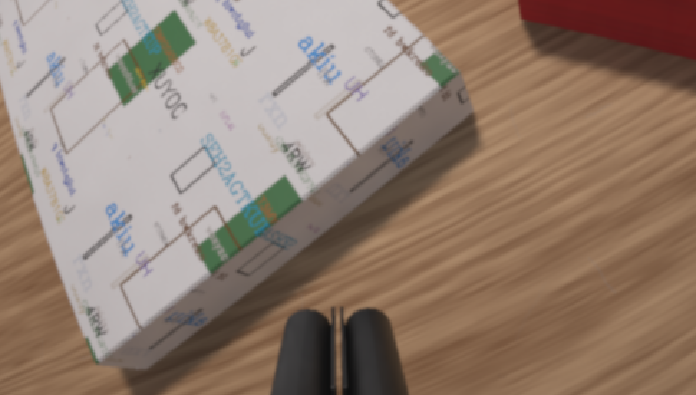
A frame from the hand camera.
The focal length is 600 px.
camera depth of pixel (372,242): 17.1 centimetres
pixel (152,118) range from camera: 17.8 centimetres
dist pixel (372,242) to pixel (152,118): 7.7 centimetres
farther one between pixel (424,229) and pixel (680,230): Pixel (424,229)
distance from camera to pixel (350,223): 17.5 centimetres
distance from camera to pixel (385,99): 15.3 centimetres
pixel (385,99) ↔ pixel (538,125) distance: 4.7 centimetres
